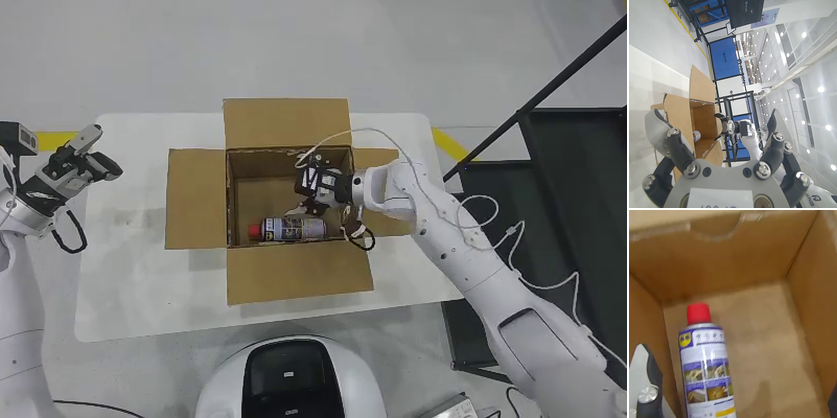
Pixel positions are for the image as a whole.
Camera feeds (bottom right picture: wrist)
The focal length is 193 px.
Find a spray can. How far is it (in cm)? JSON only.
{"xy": [707, 381], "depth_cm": 23.5}
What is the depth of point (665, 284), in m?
0.26
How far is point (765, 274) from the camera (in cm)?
31.1
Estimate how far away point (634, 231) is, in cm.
17.1
